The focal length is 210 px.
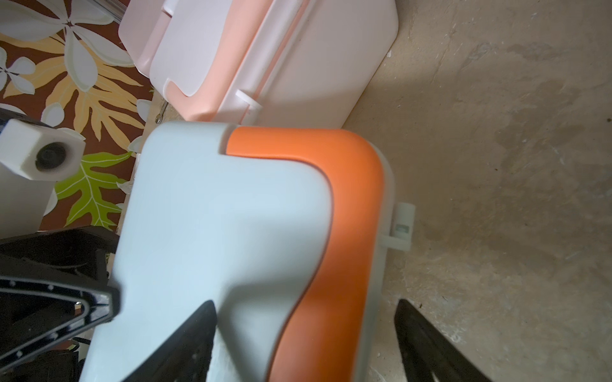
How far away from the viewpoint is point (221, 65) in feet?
0.501

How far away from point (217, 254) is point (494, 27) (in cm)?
29.4

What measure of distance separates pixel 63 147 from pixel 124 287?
0.109 m

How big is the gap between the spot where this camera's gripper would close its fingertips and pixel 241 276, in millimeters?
32

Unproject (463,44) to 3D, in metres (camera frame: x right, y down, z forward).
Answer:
(0.157, -0.134, 0.211)

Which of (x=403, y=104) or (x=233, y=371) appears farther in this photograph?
(x=403, y=104)

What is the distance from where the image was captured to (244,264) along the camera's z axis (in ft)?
0.315

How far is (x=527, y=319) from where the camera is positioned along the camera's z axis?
0.153 metres

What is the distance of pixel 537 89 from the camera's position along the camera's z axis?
17.5 centimetres

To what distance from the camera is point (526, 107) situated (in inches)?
6.94

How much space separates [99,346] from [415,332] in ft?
0.599

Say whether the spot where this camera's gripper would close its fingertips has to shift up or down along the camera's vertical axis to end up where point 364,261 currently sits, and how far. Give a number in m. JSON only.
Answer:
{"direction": "up", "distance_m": 0.026}

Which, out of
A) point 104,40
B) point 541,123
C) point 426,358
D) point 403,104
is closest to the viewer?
point 426,358

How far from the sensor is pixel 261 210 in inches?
3.80

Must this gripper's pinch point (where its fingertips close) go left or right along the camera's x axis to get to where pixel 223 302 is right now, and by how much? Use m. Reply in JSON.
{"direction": "left", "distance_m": 0.037}

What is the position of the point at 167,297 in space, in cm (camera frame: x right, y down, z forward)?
(-7.3, 5.3, 11.4)

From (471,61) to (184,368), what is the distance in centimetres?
29.5

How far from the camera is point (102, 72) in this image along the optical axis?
60.6 centimetres

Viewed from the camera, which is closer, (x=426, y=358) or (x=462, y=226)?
(x=426, y=358)

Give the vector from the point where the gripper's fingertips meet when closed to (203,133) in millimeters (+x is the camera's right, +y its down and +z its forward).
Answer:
(-57, -80, 26)

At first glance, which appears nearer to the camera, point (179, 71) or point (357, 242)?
point (357, 242)

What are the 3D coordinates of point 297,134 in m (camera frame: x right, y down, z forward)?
(-0.003, -0.023, 0.097)

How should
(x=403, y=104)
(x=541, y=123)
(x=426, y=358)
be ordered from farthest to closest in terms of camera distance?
(x=403, y=104)
(x=541, y=123)
(x=426, y=358)

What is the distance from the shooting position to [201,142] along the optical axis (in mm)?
120

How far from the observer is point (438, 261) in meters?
0.188

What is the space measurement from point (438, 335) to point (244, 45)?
18.2cm

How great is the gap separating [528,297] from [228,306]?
0.207 meters
